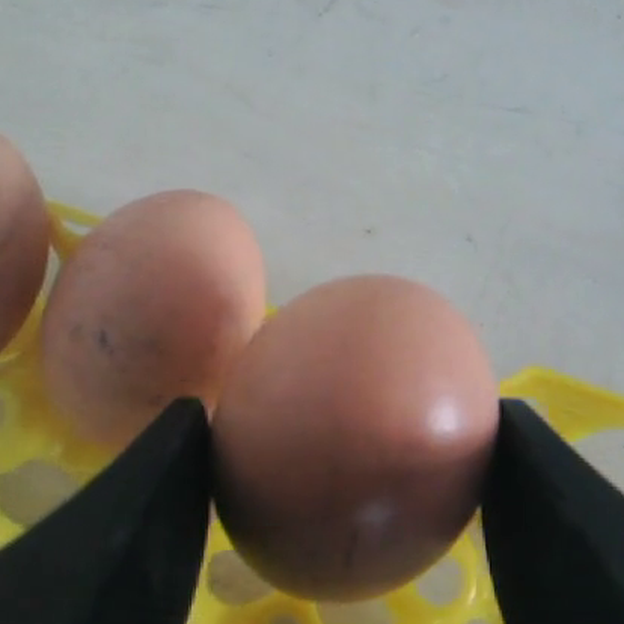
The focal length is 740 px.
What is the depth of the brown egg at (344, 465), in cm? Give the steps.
True span ~ 4.8 cm
Edge pixels: (310, 597), (393, 278)
Span in the image = sqrt((393 - 310)**2 + (597 - 278)**2) = 330 px
Depth = focal length * true span / span in the image = 740 * 4.8 / 330 = 10.8 cm
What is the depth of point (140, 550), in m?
0.082
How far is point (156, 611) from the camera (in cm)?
8.9
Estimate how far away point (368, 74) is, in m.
0.242
